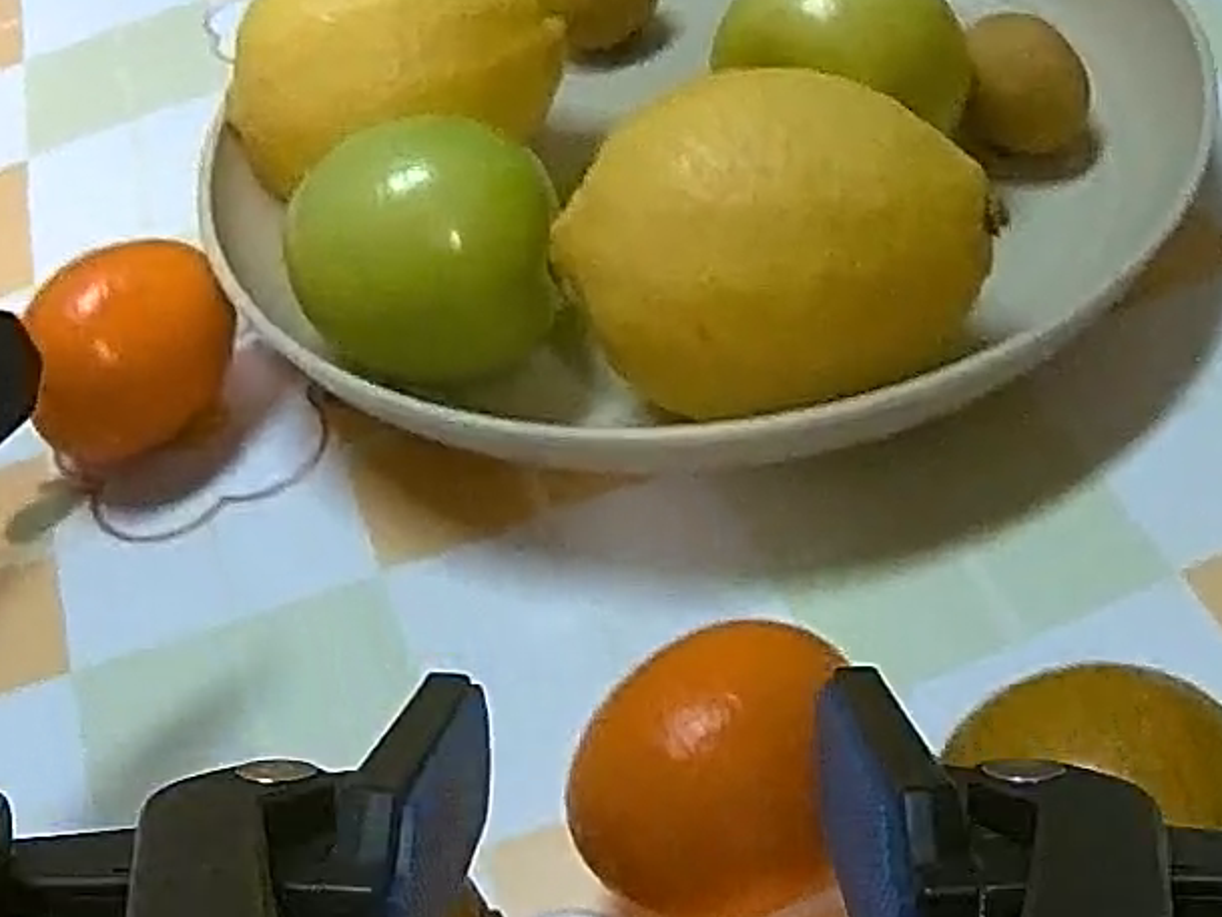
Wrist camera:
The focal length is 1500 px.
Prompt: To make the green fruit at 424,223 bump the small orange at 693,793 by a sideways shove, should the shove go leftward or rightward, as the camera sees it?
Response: rightward

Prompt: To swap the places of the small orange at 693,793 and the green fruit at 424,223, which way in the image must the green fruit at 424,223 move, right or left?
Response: right

